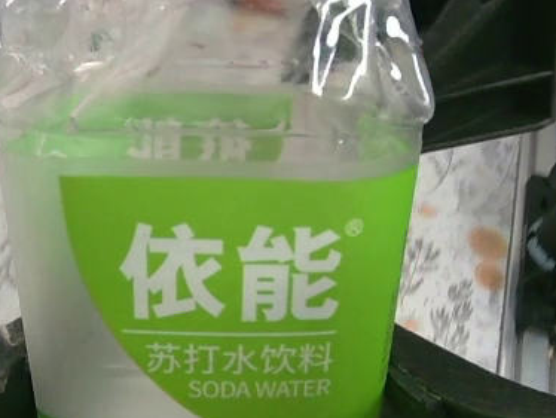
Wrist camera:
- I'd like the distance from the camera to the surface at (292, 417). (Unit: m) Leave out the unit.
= 0.077
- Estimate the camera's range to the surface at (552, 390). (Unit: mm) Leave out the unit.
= 526
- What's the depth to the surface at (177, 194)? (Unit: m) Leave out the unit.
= 0.065
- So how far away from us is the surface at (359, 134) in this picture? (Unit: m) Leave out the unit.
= 0.068
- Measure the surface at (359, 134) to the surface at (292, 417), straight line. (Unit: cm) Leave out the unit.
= 3.8
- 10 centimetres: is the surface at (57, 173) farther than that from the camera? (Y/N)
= N
